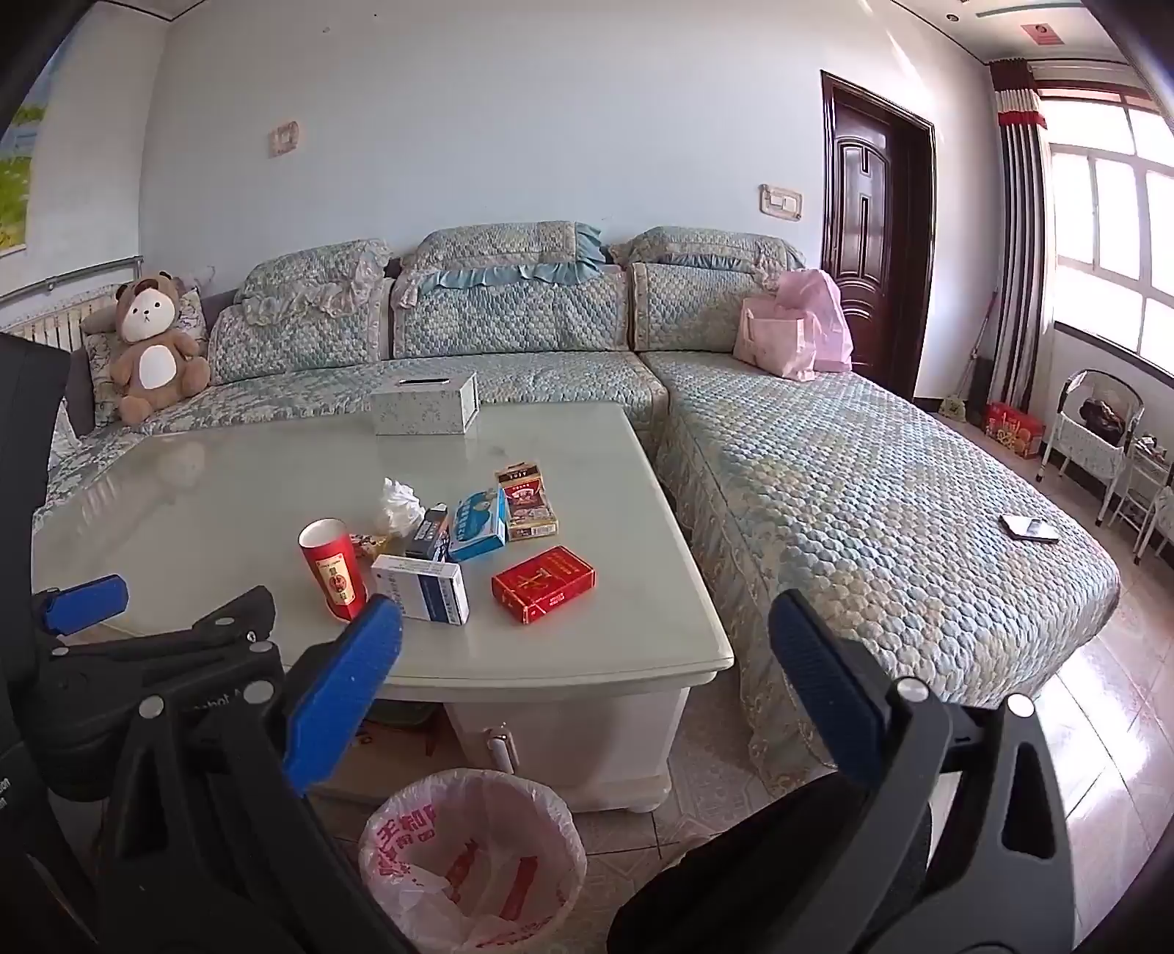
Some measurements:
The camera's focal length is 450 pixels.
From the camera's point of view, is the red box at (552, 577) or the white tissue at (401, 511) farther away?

the white tissue

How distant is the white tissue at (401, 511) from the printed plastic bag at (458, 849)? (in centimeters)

51.3 centimeters

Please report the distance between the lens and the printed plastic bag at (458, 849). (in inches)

18.5 inches

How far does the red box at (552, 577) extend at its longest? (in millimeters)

94 millimeters

